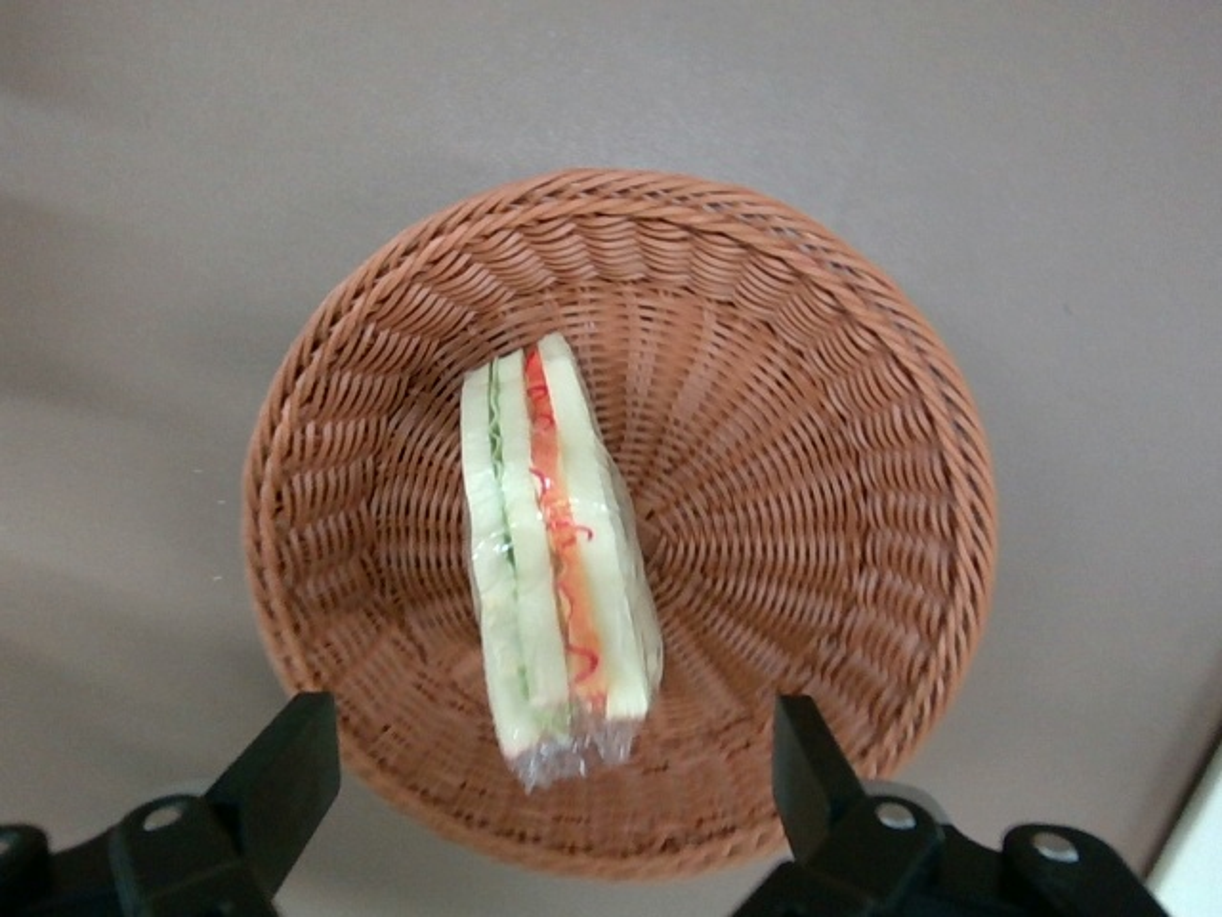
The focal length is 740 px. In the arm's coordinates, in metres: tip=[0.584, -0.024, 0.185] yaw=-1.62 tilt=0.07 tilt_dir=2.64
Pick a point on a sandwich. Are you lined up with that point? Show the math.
Sandwich: pixel (552, 564)
Going straight down, the gripper lands at: (584, 578)
Offset right in the picture: about -0.011 m
Offset up in the picture: about 0.002 m
Picture right, in the arm's axes = (cos(yaw), sin(yaw)) = (cos(-1.62), sin(-1.62)) = (-0.049, -0.999)
Picture up, in the arm's axes = (-sin(yaw), cos(yaw)) = (0.999, -0.049)
Move = offset right * picture right + offset up * picture up = -0.011 * (-0.049, -0.999) + 0.002 * (0.999, -0.049) = (0.003, 0.011) m
Goal = tip + move = (0.584, -0.024) + (0.003, 0.011) = (0.587, -0.013) m
Length of the move = sqrt(0.003^2 + 0.011^2) = 0.011 m
Lined up (within 0.02 m)? 0.011 < 0.02, so yes
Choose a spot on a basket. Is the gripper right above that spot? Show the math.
Basket: pixel (800, 480)
Going straight down, the gripper lands at: (584, 578)
Offset right in the picture: about 0.087 m
Offset up in the picture: about 0.010 m
Picture right, in the arm's axes = (cos(yaw), sin(yaw)) = (cos(-1.62), sin(-1.62)) = (-0.049, -0.999)
Picture up, in the arm's axes = (-sin(yaw), cos(yaw)) = (0.999, -0.049)
Move = offset right * picture right + offset up * picture up = 0.087 * (-0.049, -0.999) + 0.010 * (0.999, -0.049) = (0.006, -0.087) m
Goal = tip + move = (0.584, -0.024) + (0.006, -0.087) = (0.590, -0.111) m
Length of the move = sqrt(0.006^2 + (-0.087)^2) = 0.087 m
Lined up (within 0.02 m)? 0.087 >= 0.02, so no
